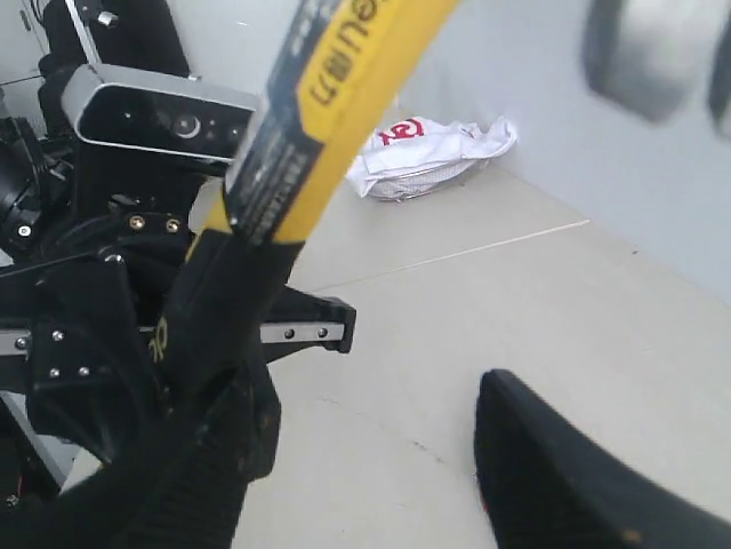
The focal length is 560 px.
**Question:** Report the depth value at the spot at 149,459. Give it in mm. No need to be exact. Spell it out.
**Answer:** Eighty millimetres

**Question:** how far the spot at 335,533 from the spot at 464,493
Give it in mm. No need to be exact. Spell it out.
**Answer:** One hundred six millimetres

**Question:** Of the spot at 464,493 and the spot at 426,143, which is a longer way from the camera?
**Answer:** The spot at 426,143

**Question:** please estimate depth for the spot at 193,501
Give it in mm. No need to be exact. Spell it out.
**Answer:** Eighty-one millimetres

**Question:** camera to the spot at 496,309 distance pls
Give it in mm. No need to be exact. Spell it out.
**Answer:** Six hundred eighty millimetres

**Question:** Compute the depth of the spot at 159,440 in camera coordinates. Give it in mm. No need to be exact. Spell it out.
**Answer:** Eighty-six millimetres

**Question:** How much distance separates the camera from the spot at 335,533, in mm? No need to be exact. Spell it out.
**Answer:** Four hundred forty millimetres

